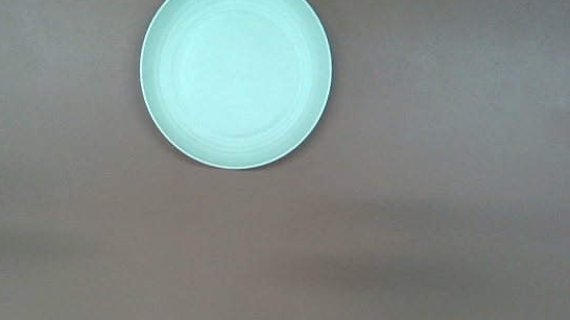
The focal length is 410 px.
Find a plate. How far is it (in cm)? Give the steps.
Pixel: (237, 52)
Edges: (140, 68), (331, 68)
Span in the image = 331 − 140 = 191 px
Real span ≈ 22.7 cm
Distance from the camera = focal length × real span / span in the image = 410 × 22.7 / 191 = 48.7 cm
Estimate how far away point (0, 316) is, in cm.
57.2
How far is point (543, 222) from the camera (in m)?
0.53
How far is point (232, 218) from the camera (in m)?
0.53
